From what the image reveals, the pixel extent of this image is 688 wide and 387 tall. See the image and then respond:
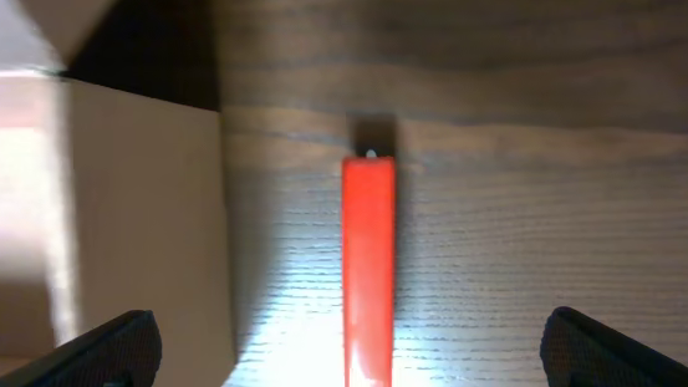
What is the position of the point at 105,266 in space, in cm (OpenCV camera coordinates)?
(-7.3, 2.2, 12.3)

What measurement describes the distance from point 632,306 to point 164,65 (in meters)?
0.252

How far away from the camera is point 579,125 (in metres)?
0.178

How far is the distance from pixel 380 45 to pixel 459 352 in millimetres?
152

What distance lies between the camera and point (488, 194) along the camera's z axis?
186 mm

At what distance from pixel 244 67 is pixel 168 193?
0.075 meters

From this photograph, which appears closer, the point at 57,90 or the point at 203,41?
the point at 57,90

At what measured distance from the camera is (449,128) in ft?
0.610

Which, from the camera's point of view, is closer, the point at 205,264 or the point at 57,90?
the point at 57,90

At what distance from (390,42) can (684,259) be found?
6.50 inches

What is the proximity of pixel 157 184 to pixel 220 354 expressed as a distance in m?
0.094

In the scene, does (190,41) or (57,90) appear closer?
(57,90)

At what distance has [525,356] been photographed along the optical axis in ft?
0.629

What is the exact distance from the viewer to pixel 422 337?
7.80 inches

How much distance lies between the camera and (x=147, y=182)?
14.6cm

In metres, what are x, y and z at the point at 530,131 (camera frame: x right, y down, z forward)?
(0.085, -0.028, 0.181)

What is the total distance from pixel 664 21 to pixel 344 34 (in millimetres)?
138

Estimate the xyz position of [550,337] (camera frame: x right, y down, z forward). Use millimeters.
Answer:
(46, 32, 89)

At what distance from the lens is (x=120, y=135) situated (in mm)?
132

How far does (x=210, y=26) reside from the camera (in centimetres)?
19.7

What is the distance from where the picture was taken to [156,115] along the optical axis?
152mm
